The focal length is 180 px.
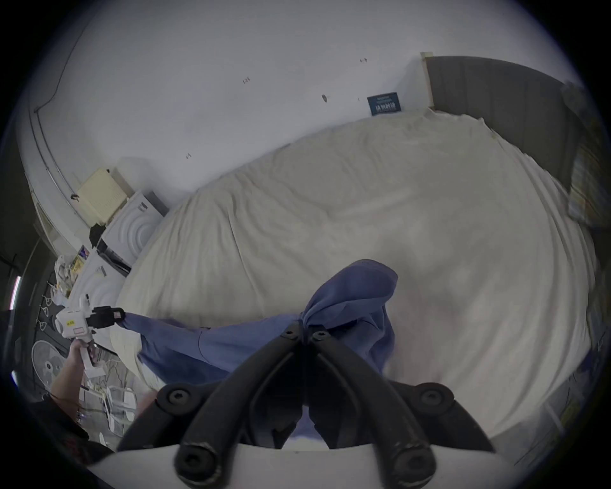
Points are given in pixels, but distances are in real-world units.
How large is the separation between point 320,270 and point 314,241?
0.07 meters

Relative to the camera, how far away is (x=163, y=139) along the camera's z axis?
88.3 centimetres

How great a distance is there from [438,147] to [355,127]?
46.0 centimetres

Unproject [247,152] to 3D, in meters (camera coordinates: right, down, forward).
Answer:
(-0.370, -0.588, 1.014)

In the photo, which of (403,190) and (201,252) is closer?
(403,190)

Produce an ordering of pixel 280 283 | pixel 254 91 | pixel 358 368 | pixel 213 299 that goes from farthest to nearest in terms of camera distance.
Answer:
pixel 254 91, pixel 213 299, pixel 280 283, pixel 358 368

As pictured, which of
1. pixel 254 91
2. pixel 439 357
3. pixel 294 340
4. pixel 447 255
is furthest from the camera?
pixel 254 91

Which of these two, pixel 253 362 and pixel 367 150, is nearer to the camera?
pixel 253 362

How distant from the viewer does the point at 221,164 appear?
1.08 meters

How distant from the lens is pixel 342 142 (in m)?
0.62

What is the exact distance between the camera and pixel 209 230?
0.57 meters

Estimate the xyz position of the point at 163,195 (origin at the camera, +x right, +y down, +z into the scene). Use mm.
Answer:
(-1295, -445, 1281)

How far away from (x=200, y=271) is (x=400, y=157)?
0.63 metres

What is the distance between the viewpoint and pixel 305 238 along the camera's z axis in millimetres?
365

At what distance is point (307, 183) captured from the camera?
0.50 meters

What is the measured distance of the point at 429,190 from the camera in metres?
0.30

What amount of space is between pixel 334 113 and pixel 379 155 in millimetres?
587

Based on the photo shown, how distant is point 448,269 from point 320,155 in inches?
21.92

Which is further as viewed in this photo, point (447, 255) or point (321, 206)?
point (321, 206)

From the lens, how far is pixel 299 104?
0.79 meters

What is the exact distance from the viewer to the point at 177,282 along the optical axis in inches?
18.48

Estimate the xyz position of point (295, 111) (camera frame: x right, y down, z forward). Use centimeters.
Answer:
(-5.3, -73.1, 82.3)

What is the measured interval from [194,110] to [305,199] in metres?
1.04
